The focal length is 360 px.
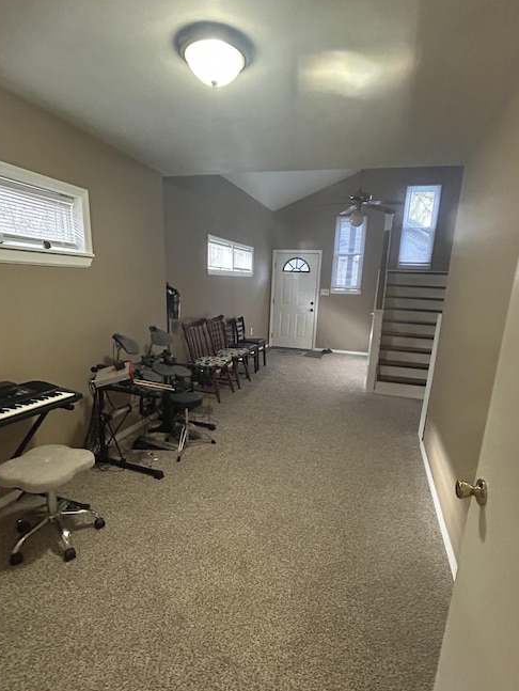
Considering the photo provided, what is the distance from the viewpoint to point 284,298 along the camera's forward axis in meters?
7.95

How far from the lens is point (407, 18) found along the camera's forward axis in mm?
1523

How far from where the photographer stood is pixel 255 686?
1.23m

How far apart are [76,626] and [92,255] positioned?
242cm

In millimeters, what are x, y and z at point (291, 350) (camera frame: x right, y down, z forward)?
(686, 160, 7801)

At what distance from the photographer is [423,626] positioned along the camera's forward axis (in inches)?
58.8

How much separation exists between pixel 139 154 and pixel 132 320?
140cm

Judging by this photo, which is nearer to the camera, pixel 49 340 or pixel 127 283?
pixel 49 340

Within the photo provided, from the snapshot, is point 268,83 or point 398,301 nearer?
point 268,83

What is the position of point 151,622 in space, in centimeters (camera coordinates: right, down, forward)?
(-47, 121, 147)

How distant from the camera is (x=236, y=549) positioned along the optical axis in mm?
1931

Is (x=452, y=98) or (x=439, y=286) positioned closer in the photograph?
(x=452, y=98)

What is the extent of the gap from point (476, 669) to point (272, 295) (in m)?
7.45

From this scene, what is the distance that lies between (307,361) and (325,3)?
564 centimetres

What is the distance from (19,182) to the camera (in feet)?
7.64

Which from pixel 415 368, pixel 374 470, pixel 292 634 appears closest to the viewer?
pixel 292 634

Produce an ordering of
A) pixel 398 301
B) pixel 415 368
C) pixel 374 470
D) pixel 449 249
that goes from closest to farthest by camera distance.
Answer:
pixel 374 470, pixel 415 368, pixel 398 301, pixel 449 249

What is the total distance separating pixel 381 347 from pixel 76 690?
4857 mm

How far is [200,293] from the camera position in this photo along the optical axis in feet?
16.2

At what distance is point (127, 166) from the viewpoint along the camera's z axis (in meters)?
3.23

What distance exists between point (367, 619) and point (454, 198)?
24.9 feet

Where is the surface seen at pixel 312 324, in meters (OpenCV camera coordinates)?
(1.14, -0.41, 7.77)

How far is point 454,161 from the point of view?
302 cm
